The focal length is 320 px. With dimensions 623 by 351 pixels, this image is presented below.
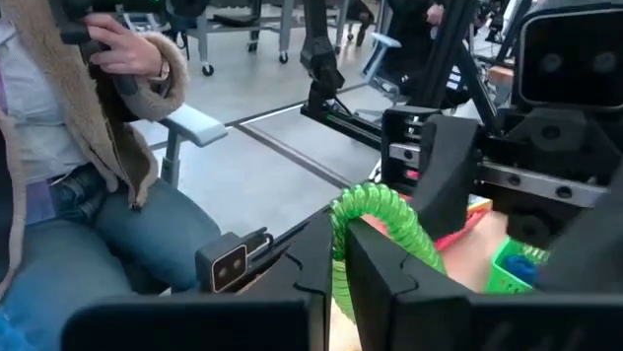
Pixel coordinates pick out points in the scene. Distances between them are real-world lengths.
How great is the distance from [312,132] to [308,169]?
21.55 inches

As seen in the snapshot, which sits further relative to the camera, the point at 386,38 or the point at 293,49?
the point at 293,49

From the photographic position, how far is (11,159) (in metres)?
0.477

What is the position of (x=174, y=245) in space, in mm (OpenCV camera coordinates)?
(-269, 137, 628)

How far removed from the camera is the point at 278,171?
2025 millimetres

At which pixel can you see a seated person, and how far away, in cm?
(64,185), 58.3 cm

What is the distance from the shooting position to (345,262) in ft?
0.325

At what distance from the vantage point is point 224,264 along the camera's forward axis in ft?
1.033

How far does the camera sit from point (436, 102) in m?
0.556

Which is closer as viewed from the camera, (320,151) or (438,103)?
(438,103)

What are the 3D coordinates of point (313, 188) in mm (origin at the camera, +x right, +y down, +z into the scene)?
(14, 79, 1914)

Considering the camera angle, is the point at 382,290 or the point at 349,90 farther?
the point at 349,90

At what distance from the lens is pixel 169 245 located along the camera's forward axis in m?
0.627

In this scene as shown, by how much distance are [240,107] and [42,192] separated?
2256mm

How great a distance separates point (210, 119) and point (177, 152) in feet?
0.634

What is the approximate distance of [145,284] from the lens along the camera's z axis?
0.646 metres

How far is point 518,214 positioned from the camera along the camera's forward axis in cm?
16.6

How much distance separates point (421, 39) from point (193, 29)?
2302 millimetres
